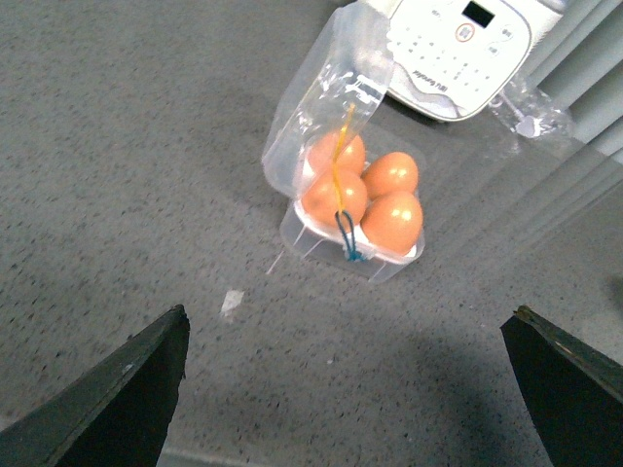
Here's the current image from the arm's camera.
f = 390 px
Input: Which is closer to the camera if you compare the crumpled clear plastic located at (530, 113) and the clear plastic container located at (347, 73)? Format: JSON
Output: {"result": "clear plastic container"}
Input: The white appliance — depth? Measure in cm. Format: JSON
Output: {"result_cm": 42.5}
